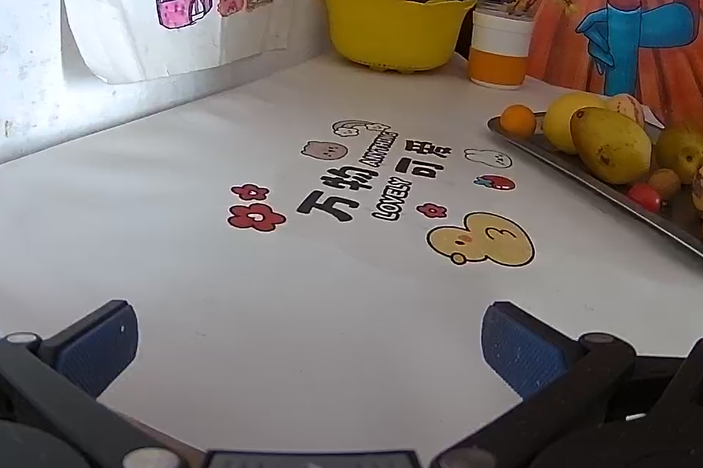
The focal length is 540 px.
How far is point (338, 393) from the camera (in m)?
0.175
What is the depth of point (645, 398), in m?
0.078
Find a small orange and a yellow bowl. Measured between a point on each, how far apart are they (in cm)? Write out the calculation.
Small orange: pixel (517, 119), depth ≈ 44.8 cm
Yellow bowl: pixel (379, 30), depth ≈ 63.6 cm
Offset in the image plane ≈ 16.0 cm
Depth offset = 63.6 - 44.8 = 18.8 cm
Distance = sqrt(offset in the image plane^2 + depth offset^2) = sqrt(16.0^2 + 18.8^2) = 24.7 cm
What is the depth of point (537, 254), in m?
0.276
